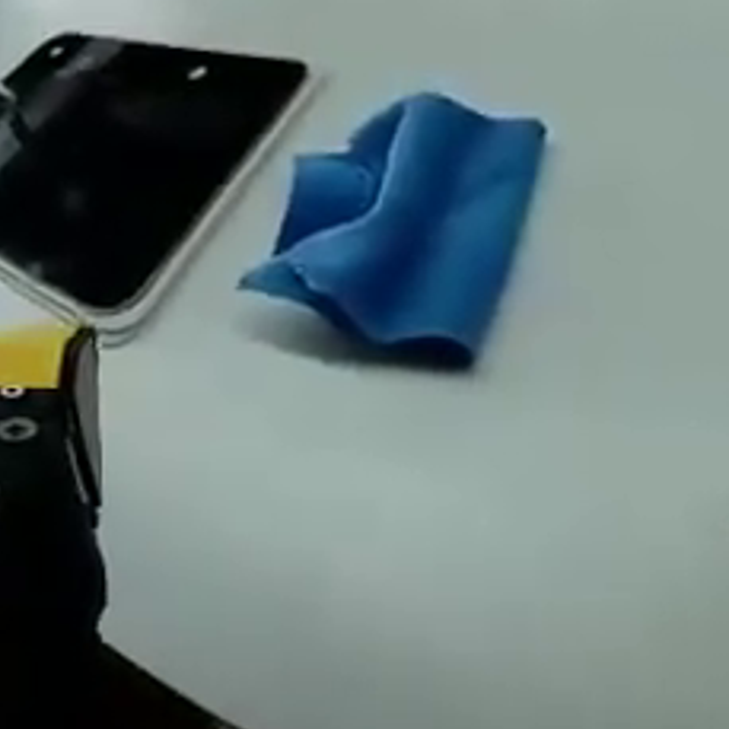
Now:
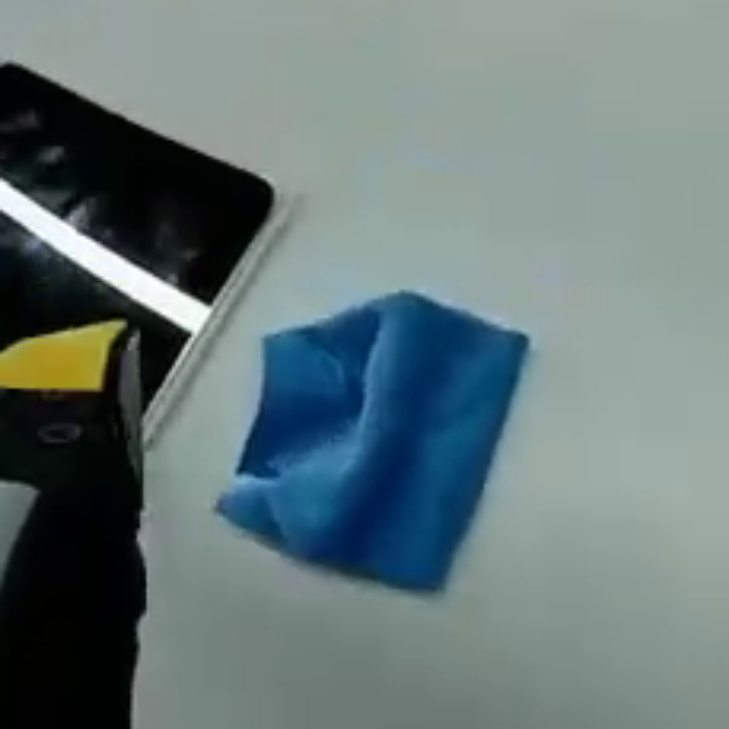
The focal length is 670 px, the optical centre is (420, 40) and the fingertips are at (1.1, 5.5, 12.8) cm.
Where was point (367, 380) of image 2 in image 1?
[390, 156]
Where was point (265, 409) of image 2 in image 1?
[293, 211]
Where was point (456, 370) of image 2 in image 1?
[476, 153]
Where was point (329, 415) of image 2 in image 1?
[355, 207]
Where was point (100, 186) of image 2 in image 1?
[144, 96]
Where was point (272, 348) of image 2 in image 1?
[301, 166]
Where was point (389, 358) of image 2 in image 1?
[410, 135]
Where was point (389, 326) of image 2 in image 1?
[409, 118]
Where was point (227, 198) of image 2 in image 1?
[261, 82]
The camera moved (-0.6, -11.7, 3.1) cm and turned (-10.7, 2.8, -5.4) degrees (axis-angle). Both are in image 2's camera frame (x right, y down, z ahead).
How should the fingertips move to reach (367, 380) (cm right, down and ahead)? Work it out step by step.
In image 1: (390, 156)
Lens distortion: too large to triangulate
Depth: about 20.3 cm
Right of the camera: about -1.8 cm
Down from the camera: about 11.4 cm
Offset = (right, down, depth) - fingertips = (-1.8, 11.4, 20.3) - (1.1, 5.5, 12.8) = (-2.9, 5.9, 7.5) cm
Is that point where the fingertips would close? no
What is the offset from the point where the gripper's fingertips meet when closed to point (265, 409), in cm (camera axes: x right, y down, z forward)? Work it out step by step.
In image 1: (293, 211)
Lens distortion: too large to triangulate
Depth: about 20.6 cm
Right of the camera: about -5.5 cm
Down from the camera: about 13.0 cm
Offset = (right, down, depth) - fingertips = (-5.5, 13.0, 20.6) - (1.1, 5.5, 12.8) = (-6.6, 7.5, 7.8) cm
Is that point where the fingertips would close? no
